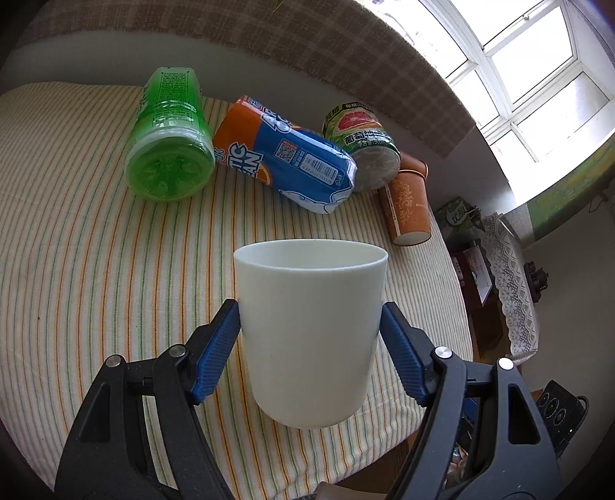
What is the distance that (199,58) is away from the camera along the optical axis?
205mm

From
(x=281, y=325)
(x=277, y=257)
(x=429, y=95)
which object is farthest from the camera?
(x=429, y=95)

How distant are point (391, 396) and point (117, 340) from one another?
9.22 inches

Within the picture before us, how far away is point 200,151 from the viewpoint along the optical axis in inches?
4.94

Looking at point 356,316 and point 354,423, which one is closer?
point 356,316

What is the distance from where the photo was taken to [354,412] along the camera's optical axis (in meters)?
0.103

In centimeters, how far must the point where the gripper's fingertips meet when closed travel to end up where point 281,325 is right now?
4.7

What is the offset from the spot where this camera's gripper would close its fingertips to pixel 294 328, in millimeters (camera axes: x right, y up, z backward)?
(-5, 3, 47)

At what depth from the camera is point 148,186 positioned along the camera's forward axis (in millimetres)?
127

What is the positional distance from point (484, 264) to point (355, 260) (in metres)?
0.939

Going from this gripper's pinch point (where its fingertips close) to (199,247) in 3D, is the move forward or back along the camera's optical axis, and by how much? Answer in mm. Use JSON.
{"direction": "forward", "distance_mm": 26}

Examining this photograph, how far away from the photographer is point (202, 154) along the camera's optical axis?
128mm

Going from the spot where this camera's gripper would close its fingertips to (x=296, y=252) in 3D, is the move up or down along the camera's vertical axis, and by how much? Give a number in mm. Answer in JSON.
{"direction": "up", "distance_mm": 29}

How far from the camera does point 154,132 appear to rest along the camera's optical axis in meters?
0.104

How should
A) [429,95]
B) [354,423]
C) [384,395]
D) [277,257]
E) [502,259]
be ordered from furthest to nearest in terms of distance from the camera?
1. [502,259]
2. [429,95]
3. [384,395]
4. [354,423]
5. [277,257]

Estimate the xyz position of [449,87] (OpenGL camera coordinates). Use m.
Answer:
(0.248, 0.273, -0.293)

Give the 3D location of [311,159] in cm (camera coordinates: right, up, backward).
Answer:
(0.2, 6.6, -17.9)

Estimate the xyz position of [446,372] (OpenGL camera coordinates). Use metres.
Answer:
(0.045, -0.042, -0.060)

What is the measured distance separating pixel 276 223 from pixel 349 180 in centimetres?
7.2

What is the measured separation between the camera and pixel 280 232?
0.203 meters

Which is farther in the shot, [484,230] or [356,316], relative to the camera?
[484,230]

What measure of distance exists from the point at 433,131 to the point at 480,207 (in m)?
0.613

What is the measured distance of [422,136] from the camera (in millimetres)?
400

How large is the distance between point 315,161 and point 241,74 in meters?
0.194

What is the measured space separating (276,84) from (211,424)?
14.61 inches

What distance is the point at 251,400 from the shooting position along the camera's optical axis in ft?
0.421

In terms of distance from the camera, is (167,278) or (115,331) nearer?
(115,331)
